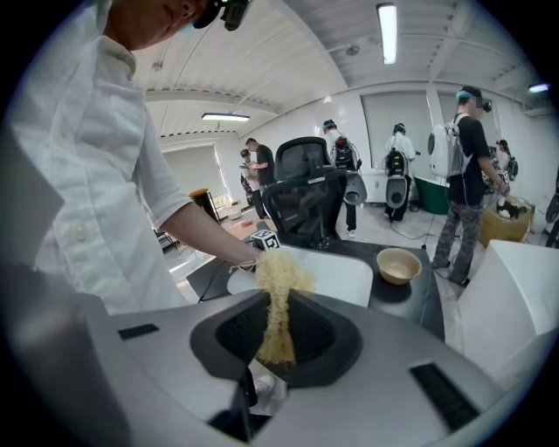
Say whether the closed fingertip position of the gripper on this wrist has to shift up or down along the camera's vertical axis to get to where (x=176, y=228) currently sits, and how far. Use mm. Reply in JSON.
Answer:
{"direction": "up", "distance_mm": 43}

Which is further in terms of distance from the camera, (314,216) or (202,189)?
(202,189)

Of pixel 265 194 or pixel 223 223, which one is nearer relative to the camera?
pixel 265 194

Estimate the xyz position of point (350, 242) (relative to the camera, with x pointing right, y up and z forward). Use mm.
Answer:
(273, -71, 482)

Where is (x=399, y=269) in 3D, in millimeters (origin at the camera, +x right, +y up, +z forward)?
(328, -125, 282)

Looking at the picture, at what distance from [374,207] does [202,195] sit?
4.336 meters

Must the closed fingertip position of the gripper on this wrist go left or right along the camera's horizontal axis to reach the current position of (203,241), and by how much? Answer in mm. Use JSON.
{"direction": "left", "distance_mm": 196}

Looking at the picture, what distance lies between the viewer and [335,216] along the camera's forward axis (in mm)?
836

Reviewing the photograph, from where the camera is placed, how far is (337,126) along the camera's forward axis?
258.3 centimetres

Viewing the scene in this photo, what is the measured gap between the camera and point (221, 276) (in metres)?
0.470

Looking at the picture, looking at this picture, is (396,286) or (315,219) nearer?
(396,286)

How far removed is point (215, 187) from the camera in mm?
3900

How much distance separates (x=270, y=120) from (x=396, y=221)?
411.1 centimetres

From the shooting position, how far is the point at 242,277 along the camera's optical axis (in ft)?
1.490

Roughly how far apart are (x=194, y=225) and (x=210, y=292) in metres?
0.257

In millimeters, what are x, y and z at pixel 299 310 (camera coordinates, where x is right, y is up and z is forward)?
(13, -64, 88)

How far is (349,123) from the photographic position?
2.420 metres

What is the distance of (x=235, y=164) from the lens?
4218mm

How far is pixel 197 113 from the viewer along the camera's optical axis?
6.989ft

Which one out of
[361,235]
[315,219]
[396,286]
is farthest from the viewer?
[361,235]

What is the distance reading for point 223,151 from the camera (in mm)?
3825

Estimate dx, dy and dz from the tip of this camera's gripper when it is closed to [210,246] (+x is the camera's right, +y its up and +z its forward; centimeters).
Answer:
(-18.3, -0.7, 22.1)

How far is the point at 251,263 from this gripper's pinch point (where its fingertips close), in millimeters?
306

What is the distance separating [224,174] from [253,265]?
438.4cm

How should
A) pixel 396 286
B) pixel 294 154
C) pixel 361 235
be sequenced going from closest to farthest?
pixel 396 286
pixel 294 154
pixel 361 235

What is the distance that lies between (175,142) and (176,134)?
9.63 inches

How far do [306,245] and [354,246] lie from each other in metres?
0.191
